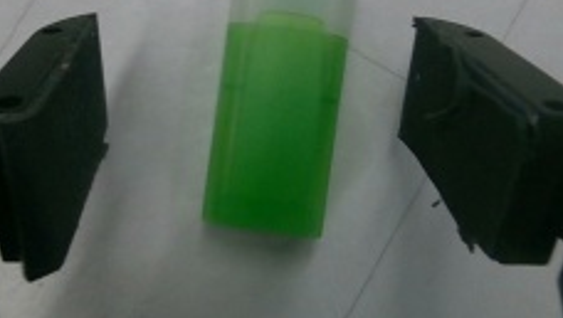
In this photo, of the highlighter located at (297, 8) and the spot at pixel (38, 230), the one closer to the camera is the spot at pixel (38, 230).
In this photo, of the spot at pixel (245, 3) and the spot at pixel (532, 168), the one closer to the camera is the spot at pixel (532, 168).
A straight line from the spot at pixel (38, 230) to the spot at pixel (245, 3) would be 0.06 meters long.
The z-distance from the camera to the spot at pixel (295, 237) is 0.12 meters.
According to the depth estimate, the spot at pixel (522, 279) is 0.12 meters from the camera.
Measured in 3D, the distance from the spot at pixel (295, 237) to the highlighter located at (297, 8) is 0.05 meters.
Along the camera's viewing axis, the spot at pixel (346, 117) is 0.12 meters out.
